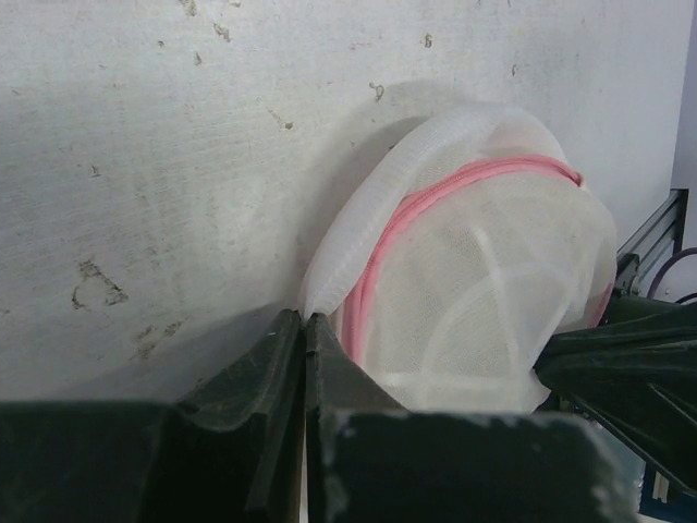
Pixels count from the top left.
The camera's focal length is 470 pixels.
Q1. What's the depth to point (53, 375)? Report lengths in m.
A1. approx. 0.106 metres

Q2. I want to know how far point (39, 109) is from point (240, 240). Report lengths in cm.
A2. approx. 6.0 centimetres

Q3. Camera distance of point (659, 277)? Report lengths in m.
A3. approx. 0.599 metres

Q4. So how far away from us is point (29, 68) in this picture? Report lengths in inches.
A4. approx. 3.7 inches

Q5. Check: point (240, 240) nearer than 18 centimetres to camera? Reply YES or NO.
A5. YES

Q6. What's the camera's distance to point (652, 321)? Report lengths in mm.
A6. approx. 187 millimetres

